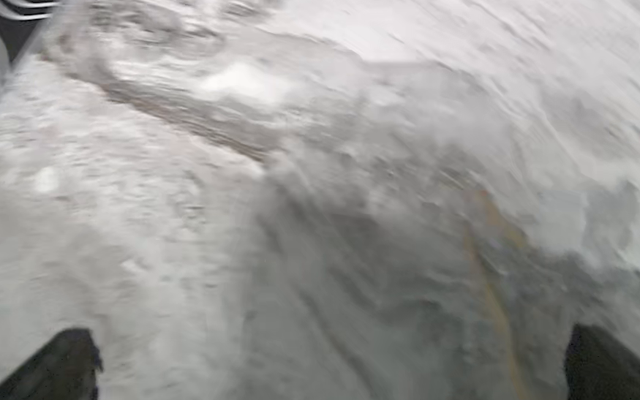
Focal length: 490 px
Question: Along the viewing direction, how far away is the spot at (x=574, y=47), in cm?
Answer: It's roughly 14.8 cm from the lens.

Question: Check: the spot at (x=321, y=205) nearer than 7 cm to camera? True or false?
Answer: False

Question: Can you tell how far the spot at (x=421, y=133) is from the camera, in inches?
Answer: Estimated at 6.1 in.

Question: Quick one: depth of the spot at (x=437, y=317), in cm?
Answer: Somewhere near 14.0 cm.

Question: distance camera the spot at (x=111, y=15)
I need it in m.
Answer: Looks like 0.208 m.

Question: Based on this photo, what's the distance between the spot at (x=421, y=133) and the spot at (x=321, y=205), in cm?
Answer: My estimate is 3.8 cm.

